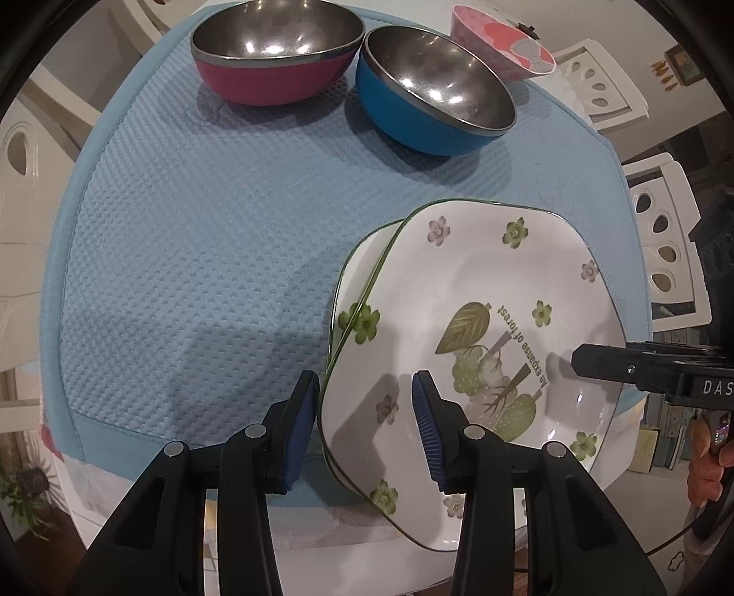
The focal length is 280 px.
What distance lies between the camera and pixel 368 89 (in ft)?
0.425

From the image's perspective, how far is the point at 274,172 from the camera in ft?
0.508

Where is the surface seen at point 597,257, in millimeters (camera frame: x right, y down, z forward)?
(277, -56, 244)

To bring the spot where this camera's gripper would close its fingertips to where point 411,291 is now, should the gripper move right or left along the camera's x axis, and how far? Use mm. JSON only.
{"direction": "right", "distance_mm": 21}

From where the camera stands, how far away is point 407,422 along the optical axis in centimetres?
12.0

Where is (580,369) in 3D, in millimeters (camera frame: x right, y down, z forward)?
(119, 36, 118)

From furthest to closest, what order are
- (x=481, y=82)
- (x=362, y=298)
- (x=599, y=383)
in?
(x=481, y=82)
(x=599, y=383)
(x=362, y=298)

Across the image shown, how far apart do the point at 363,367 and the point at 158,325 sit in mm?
118

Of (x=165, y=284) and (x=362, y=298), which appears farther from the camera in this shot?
(x=165, y=284)

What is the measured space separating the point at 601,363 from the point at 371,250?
13.1 centimetres

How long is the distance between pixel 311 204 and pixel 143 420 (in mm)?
167

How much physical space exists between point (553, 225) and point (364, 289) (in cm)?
12.4

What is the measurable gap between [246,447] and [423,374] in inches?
2.85

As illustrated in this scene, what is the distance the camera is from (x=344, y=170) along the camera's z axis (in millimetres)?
167

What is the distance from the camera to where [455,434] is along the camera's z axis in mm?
75

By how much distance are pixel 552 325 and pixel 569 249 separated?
4.9 centimetres

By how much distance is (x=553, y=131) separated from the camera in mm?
256

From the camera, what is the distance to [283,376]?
0.144 metres

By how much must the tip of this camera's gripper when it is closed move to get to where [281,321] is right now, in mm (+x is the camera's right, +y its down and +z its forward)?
(-44, -26, 17)

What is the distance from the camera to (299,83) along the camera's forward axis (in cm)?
12.1

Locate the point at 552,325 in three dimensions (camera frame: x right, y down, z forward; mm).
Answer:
(119, 13, 148)

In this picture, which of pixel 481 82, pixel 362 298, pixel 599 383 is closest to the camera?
pixel 362 298

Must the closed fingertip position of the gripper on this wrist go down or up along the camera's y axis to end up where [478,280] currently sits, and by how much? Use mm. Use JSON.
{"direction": "up", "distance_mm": 48}

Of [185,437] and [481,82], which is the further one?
[481,82]

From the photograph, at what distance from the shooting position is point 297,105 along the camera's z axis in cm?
16.3

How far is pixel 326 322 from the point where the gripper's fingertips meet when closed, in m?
0.040

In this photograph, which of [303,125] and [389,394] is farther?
[303,125]
